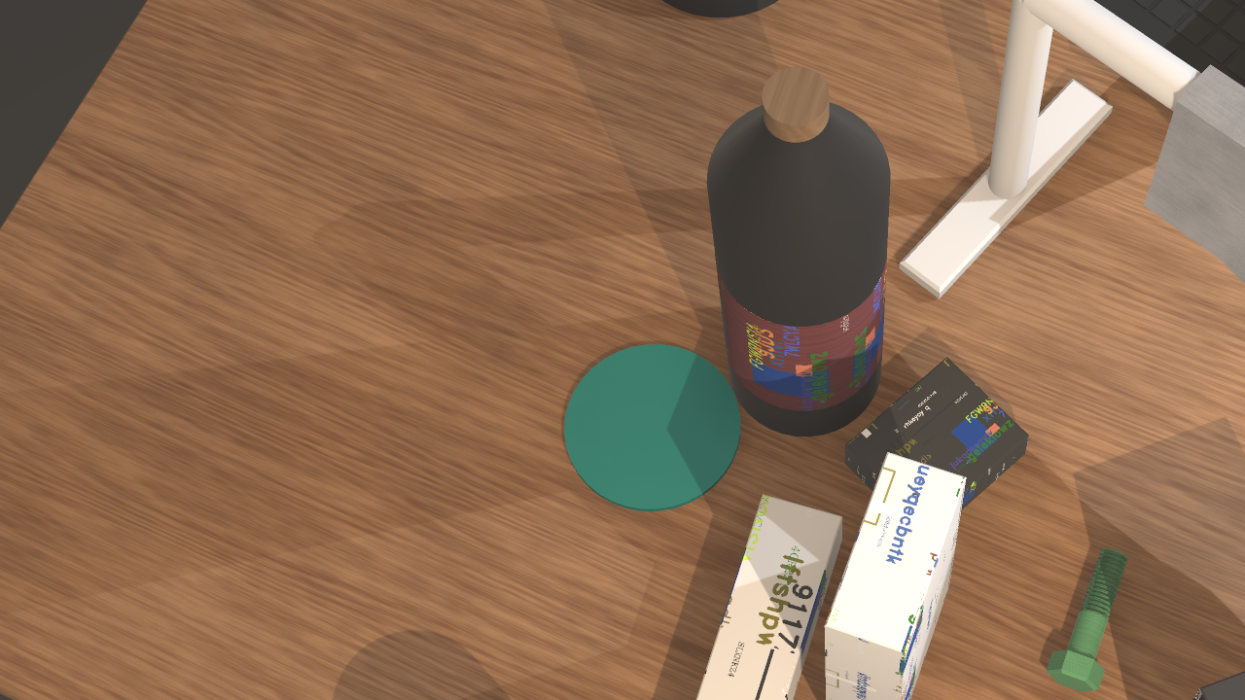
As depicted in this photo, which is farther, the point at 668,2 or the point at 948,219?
the point at 668,2

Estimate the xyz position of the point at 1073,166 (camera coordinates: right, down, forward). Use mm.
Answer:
(267, -109, 1303)

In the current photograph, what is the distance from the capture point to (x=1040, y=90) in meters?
1.178

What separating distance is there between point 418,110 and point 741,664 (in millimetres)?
417

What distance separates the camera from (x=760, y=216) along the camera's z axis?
1.029 metres

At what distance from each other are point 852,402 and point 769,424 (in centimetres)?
5.2

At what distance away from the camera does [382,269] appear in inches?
51.85

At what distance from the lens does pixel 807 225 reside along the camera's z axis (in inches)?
40.37

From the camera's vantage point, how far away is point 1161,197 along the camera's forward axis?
1130 mm

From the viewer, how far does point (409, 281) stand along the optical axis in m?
1.312

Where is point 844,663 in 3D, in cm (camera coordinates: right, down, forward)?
(10.8, 15.3, 107.2)

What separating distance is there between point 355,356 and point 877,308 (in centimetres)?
32.8

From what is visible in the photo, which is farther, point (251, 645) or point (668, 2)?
point (668, 2)

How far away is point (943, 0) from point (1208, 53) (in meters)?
0.162

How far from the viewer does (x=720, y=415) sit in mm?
1256

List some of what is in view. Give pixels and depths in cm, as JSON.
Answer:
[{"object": "bolt", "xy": [1089, 627], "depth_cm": 117.2}]

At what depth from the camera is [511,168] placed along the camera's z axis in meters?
1.336
